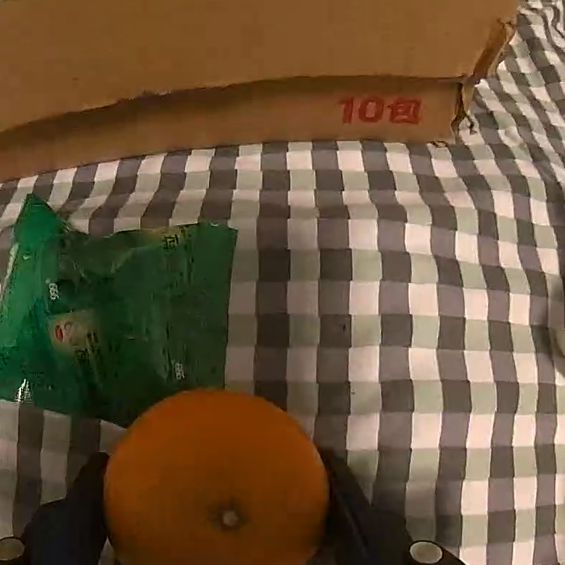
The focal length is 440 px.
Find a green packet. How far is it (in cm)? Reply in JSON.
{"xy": [99, 328], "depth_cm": 12.5}
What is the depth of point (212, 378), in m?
0.128
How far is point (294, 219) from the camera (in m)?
0.139
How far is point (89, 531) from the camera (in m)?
0.088
